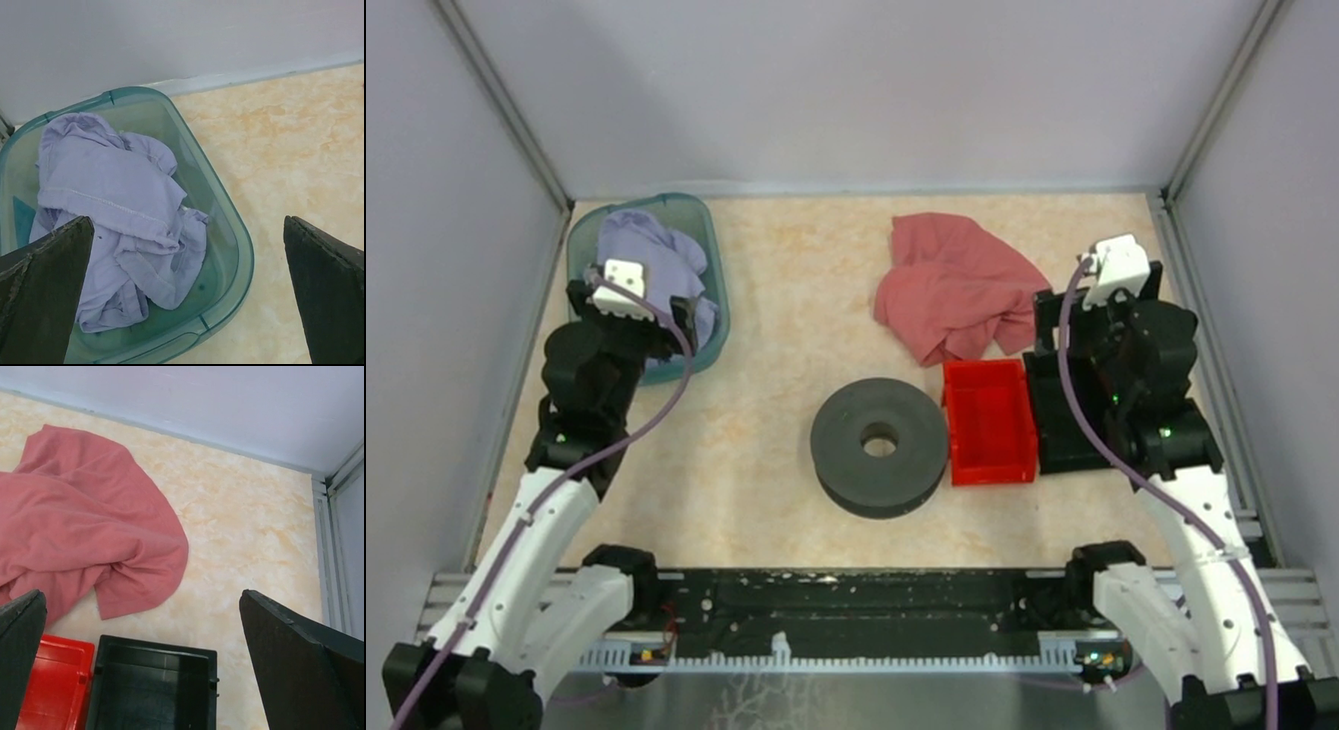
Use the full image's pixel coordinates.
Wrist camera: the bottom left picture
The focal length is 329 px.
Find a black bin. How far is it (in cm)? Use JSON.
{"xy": [150, 684], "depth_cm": 38.4}
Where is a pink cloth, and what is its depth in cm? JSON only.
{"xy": [67, 525], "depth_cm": 40.4}
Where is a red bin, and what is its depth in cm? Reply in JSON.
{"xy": [55, 684], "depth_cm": 36.4}
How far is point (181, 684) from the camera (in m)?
0.386
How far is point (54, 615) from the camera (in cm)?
38.6
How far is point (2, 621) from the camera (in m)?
0.105
